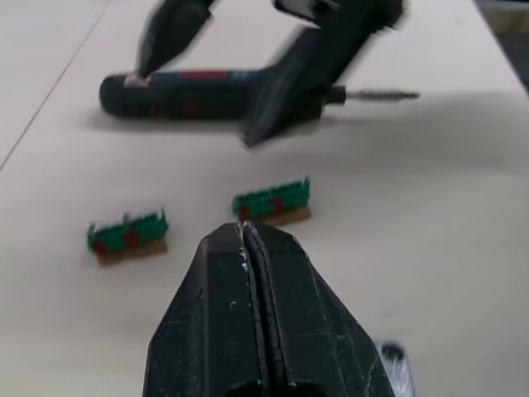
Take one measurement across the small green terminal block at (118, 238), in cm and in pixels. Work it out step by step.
Actual size ≈ 4.6 cm
Opposite edges: (88, 245), (168, 228)
Size in the image = √((168 - 88)² + (245 - 228)²) = 82 px
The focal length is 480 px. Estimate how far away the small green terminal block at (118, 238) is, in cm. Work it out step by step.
Depth = focal length · actual size / size in the image = 480 · 4.6 / 82 = 26.9 cm
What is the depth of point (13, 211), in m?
0.31
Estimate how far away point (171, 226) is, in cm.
28.3
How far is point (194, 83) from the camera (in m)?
0.34
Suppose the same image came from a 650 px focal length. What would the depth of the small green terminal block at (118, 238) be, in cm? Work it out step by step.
Depth = focal length · actual size / size in the image = 650 · 4.6 / 82 = 36.5 cm
